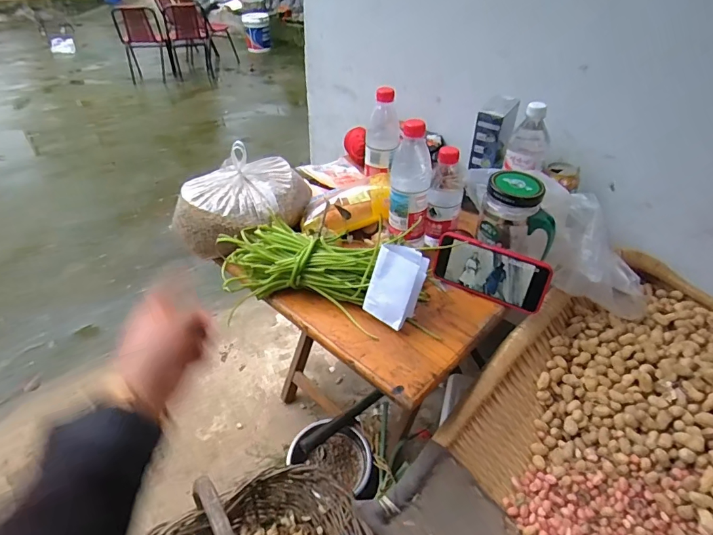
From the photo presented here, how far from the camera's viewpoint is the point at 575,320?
687 millimetres

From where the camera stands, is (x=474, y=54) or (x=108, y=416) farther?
(x=474, y=54)

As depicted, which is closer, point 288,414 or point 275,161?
point 275,161

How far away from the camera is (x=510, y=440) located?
594 millimetres

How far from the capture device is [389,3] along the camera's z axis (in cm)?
94.8

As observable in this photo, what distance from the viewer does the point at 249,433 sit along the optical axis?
3.447 ft

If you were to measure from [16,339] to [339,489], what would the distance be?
3.908ft

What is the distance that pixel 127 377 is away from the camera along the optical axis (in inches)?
12.35

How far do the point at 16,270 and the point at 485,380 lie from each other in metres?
1.83

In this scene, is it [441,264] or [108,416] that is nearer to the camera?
[108,416]

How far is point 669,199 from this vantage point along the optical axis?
28.32 inches

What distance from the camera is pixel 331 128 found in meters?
1.25

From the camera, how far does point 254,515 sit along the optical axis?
855 mm

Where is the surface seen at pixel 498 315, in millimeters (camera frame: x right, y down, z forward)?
(208, 71, 625)

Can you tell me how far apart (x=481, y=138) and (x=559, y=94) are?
177 millimetres

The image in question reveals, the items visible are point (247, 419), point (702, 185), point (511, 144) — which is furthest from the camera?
point (247, 419)

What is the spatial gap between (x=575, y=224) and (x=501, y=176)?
0.545 ft

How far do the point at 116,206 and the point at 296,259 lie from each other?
1.93 metres

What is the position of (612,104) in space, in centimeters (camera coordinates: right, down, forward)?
(40.1, -25.5, 66.6)

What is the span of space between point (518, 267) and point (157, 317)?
1.570ft

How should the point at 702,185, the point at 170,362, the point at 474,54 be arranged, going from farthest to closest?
the point at 474,54
the point at 702,185
the point at 170,362

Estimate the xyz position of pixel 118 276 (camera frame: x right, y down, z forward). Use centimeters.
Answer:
(-92.1, 3.4, 164.9)

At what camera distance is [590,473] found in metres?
0.55
